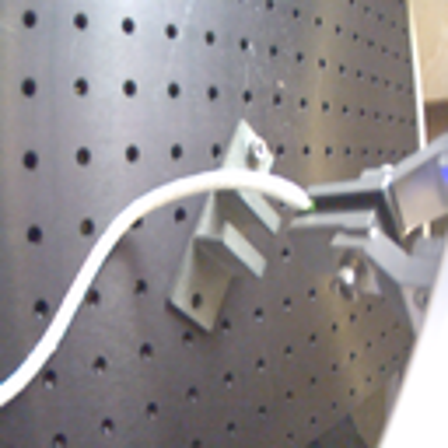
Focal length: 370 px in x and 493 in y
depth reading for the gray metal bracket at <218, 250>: 18 cm
